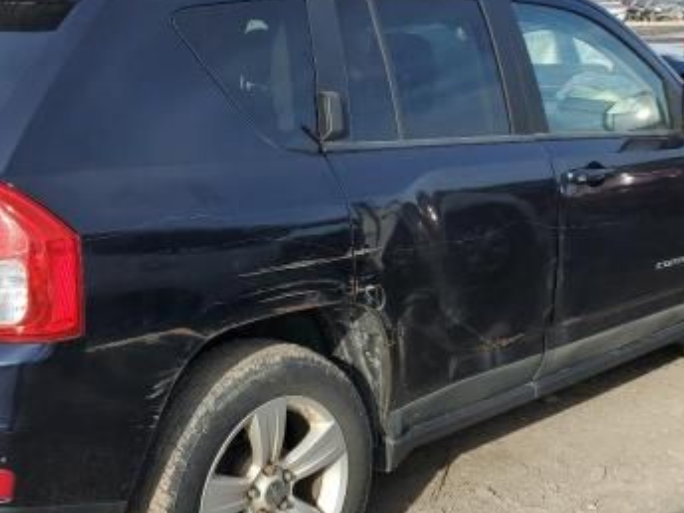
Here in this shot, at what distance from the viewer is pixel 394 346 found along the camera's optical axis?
307 cm

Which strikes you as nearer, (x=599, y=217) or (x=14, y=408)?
(x=14, y=408)

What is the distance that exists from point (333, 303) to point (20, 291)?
36.0 inches

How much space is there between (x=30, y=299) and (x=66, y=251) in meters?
0.14

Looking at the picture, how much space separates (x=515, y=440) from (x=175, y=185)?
2.24 m

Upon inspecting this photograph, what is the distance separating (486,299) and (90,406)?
1.45 metres

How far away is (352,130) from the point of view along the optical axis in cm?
301

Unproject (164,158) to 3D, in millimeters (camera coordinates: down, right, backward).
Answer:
(-250, -451, -2512)

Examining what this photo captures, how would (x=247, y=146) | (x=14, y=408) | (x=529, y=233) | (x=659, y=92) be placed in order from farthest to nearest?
(x=659, y=92) → (x=529, y=233) → (x=247, y=146) → (x=14, y=408)

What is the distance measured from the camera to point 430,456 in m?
4.04

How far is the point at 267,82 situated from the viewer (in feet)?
9.33

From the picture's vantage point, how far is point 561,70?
12.8 ft

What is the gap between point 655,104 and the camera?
14.0 feet

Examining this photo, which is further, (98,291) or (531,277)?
(531,277)

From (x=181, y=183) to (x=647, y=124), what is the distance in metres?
2.39

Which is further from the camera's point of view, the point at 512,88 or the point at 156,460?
the point at 512,88

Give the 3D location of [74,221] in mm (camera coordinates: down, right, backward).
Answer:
(-81, -624, -2306)

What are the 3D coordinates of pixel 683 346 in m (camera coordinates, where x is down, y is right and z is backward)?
(0.45, 1.70, -5.12)

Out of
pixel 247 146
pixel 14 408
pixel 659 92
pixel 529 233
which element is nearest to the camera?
pixel 14 408

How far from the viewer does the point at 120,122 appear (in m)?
2.46

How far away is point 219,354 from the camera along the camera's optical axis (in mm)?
2678

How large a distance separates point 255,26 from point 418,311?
0.99 meters

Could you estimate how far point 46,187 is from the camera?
2299 mm
